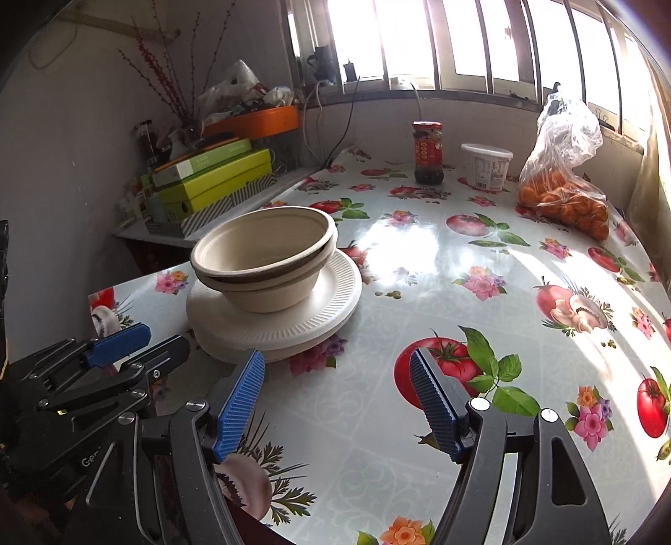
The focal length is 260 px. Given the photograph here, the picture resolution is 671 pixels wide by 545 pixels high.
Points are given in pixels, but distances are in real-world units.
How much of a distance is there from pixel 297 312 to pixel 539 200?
45.7cm

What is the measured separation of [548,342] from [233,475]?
0.886 ft

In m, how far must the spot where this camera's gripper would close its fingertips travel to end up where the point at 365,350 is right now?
0.078

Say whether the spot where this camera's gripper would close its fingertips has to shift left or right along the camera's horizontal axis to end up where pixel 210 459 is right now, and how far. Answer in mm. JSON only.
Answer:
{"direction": "left", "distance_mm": 39}

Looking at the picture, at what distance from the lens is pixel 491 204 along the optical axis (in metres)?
0.394

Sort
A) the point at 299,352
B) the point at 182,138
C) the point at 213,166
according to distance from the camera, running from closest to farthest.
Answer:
the point at 299,352
the point at 213,166
the point at 182,138

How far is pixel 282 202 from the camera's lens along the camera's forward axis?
503 millimetres

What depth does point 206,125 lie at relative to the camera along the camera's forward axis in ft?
2.014

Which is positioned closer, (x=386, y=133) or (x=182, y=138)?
(x=386, y=133)

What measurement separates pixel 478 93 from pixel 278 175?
0.618 meters

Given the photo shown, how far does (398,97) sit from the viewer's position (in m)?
0.544

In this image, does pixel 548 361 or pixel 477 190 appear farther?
pixel 477 190

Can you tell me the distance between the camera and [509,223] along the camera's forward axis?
33.2 centimetres

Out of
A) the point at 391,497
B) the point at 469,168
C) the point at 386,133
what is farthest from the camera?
the point at 386,133

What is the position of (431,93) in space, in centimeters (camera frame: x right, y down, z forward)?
(24.9, -49.7, 50.0)

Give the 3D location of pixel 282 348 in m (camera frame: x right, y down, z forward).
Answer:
(-0.039, 0.047, 0.185)

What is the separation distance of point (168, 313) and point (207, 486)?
29.2cm

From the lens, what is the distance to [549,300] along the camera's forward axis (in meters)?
0.202

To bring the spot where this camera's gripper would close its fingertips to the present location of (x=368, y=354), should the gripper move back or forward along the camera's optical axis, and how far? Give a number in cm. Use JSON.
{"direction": "forward", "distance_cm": 6.8}

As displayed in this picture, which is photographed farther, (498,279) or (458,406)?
(498,279)

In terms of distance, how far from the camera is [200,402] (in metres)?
0.075

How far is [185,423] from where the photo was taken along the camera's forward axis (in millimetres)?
63

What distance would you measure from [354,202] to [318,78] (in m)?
0.521

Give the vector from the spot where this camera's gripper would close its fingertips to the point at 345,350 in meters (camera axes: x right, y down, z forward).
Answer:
(0.007, 0.016, 0.075)

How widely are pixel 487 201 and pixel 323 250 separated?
389 mm

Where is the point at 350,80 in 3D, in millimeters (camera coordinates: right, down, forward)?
(46, -600, 583)

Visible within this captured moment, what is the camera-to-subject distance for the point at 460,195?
436 mm
